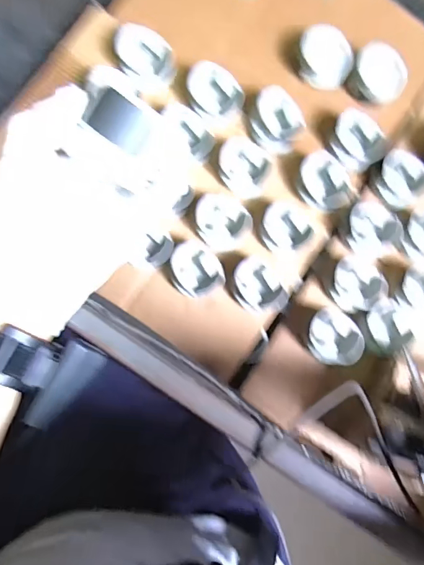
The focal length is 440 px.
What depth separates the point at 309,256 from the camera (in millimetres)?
707

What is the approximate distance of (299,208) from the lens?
2.280 ft

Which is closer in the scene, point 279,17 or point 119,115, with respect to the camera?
point 119,115

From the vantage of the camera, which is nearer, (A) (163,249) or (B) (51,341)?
(B) (51,341)

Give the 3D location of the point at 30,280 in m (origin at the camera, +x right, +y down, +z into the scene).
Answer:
(-0.128, -0.002, 0.311)

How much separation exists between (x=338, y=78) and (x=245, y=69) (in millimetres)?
153

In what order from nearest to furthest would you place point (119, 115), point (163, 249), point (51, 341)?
point (119, 115) → point (51, 341) → point (163, 249)

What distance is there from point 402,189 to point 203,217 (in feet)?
1.042

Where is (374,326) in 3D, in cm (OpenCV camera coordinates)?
(25.3, 6.8, 68.8)

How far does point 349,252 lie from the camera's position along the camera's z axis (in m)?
0.702

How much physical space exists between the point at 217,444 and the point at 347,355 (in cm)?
32.6

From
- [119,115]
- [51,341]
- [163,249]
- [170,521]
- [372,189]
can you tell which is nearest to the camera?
[119,115]

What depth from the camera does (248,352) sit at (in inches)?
27.44

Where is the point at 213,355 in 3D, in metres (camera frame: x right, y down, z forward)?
(0.002, 0.116, 0.696)

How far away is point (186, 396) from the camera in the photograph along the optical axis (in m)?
0.336

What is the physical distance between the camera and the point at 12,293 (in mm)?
303

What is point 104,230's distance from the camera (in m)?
0.337

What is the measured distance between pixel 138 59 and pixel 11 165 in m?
0.459

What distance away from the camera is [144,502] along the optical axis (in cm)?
39.5

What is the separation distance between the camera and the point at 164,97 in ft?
2.263

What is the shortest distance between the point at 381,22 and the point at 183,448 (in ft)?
2.462

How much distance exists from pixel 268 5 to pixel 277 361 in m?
0.585

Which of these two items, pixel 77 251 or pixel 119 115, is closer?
pixel 119 115
